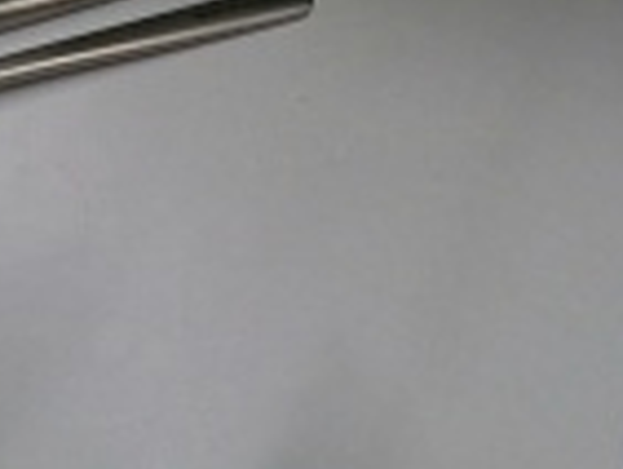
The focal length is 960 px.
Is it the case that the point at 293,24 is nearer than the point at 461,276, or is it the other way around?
the point at 461,276

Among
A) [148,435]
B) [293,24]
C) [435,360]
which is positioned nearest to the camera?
[148,435]

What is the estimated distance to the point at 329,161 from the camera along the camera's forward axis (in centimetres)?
22.2

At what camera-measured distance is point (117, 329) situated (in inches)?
6.89

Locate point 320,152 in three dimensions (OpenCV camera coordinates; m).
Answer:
(0.001, -0.018, 0.223)

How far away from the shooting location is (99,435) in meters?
0.160

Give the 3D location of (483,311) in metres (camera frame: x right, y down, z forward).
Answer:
(0.033, 0.016, 0.205)

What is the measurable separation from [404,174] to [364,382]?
60 mm

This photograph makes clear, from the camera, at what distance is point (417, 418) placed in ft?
0.598

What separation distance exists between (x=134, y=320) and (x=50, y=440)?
0.098 feet

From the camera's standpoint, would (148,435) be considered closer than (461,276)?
Yes

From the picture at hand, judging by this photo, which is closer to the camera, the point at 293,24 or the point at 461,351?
the point at 461,351

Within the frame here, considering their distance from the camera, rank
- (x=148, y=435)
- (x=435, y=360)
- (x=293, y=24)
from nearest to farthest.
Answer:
(x=148, y=435), (x=435, y=360), (x=293, y=24)

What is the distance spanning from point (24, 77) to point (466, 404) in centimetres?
11.6

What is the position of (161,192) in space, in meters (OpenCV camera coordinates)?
(-0.032, -0.009, 0.201)

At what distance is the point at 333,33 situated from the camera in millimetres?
256

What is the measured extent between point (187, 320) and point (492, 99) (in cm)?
11.1

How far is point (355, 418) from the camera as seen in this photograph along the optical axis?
0.178 meters

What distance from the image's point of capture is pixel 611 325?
0.213 m

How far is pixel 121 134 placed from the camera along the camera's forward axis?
0.685 ft

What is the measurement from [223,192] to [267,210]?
1.0 centimetres

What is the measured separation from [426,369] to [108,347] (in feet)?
0.199

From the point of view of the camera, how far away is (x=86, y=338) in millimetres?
172
